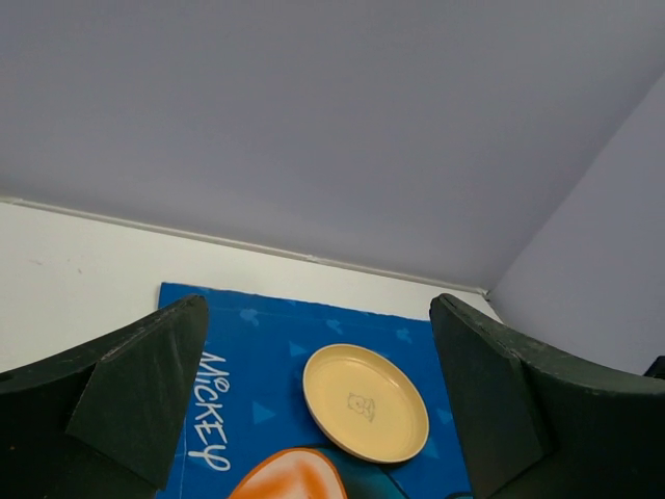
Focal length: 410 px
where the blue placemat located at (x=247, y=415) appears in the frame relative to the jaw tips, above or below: below
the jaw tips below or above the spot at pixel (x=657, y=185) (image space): below
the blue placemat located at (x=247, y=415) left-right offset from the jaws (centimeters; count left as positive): +10.4
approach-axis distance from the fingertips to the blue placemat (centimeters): 8.2
